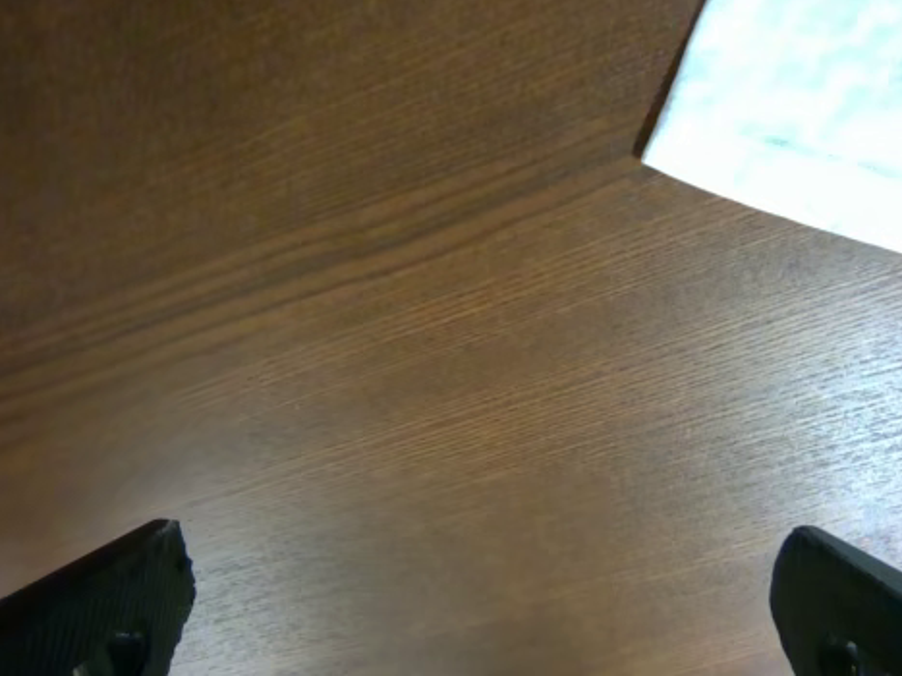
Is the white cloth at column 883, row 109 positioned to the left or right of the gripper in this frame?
right
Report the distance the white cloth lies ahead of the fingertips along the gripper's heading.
roughly 17 centimeters
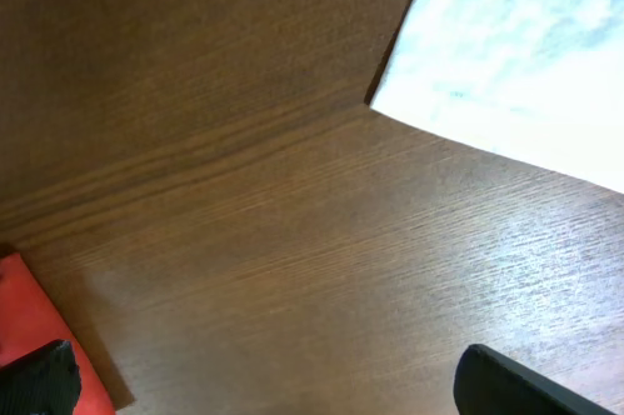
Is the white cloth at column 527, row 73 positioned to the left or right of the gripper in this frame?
right
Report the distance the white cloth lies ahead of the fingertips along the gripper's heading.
roughly 17 centimeters
